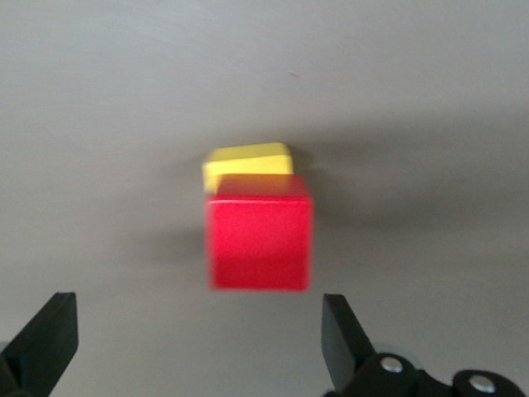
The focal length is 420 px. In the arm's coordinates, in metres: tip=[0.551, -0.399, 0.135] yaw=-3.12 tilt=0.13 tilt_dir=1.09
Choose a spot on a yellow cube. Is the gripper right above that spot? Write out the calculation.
Yellow cube: pixel (251, 164)
Spot straight below the gripper: (213, 245)
Error right in the image ~ 0.020 m
Error up in the image ~ 0.030 m
Image right, in the arm's axes = (cos(yaw), sin(yaw)) = (cos(-3.12), sin(-3.12)) = (-1.000, -0.022)
Image up, in the arm's axes = (-sin(yaw), cos(yaw)) = (0.022, -1.000)
Move = error right * image right + error up * image up = 0.020 * (-1.000, -0.022) + 0.030 * (0.022, -1.000) = (-0.019, -0.030) m
Goal = tip + move = (0.551, -0.399) + (-0.019, -0.030) = (0.532, -0.429) m
Distance to move = sqrt((-0.019)**2 + (-0.030)**2) = 0.036 m
Lined up (within 0.02 m)? 0.036 >= 0.02, so no
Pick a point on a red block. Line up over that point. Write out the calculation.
Red block: pixel (259, 240)
Spot straight below the gripper: (213, 245)
Error right in the image ~ 0.024 m
Error up in the image ~ 0.003 m
Image right, in the arm's axes = (cos(yaw), sin(yaw)) = (cos(-3.12), sin(-3.12)) = (-1.000, -0.022)
Image up, in the arm's axes = (-sin(yaw), cos(yaw)) = (0.022, -1.000)
Move = error right * image right + error up * image up = 0.024 * (-1.000, -0.022) + 0.003 * (0.022, -1.000) = (-0.024, -0.004) m
Goal = tip + move = (0.551, -0.399) + (-0.024, -0.004) = (0.527, -0.403) m
Distance to move = sqrt((-0.024)**2 + (-0.004)**2) = 0.024 m
Lined up before the move (within 0.02 m)? 0.024 >= 0.02, so no
